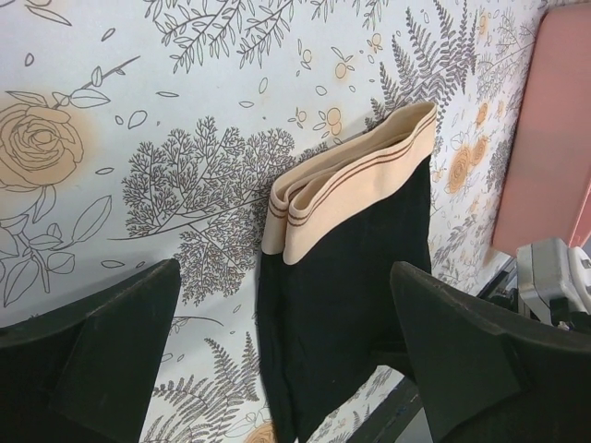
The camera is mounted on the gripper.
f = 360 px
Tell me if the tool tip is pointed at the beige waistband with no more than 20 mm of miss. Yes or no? no
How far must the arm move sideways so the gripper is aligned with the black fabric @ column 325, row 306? right by 26 mm
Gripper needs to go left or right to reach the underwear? right
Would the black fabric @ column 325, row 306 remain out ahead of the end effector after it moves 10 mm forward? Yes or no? yes
